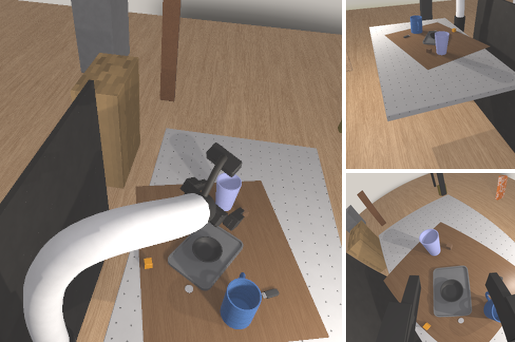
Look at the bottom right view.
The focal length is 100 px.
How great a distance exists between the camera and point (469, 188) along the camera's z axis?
2.122m

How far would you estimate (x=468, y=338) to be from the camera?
265 mm

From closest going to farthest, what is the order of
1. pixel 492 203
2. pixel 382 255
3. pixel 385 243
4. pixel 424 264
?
1. pixel 424 264
2. pixel 385 243
3. pixel 382 255
4. pixel 492 203

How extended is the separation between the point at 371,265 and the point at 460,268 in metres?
1.415

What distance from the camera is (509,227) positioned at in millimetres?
1334

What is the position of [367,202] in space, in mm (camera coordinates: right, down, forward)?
(-1320, -1122, 1594)

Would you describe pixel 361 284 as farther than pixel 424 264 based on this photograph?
Yes

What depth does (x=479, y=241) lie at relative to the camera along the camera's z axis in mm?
430

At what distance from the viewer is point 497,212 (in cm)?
154.1

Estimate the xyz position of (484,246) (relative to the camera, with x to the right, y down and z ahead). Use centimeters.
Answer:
(24.6, -4.9, 41.1)

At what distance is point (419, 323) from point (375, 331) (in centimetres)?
34.2

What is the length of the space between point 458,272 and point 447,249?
121 mm

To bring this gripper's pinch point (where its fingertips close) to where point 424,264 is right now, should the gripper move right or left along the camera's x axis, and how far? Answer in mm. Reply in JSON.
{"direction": "left", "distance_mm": 58}

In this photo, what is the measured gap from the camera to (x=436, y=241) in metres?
0.362

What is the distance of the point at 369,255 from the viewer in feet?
3.983

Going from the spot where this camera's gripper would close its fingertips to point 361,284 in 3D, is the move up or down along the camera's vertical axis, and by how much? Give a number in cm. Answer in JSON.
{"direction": "down", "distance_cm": 16.2}

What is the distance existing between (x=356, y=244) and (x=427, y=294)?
3.643ft

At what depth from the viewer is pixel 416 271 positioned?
446 millimetres

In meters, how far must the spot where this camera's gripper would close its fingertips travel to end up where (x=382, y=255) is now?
1.499

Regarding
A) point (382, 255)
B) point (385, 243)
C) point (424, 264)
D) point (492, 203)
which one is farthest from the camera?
point (492, 203)

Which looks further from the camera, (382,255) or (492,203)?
(492,203)

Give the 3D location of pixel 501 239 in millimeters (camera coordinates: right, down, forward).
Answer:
(347, -90, 403)

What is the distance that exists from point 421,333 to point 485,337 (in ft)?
0.811

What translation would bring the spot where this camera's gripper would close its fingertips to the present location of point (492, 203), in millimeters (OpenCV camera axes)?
(1324, -1237, 1563)

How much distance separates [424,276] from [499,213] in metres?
1.983

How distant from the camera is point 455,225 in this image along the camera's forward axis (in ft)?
1.669
